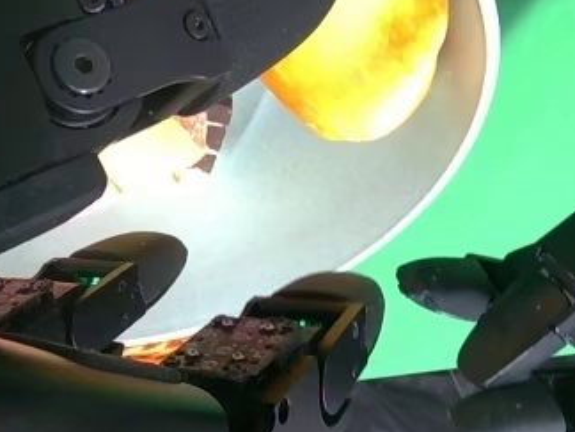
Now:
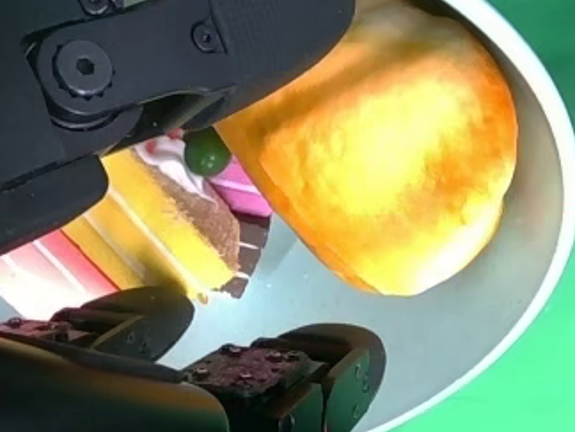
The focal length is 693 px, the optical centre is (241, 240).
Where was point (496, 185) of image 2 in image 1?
[434, 38]
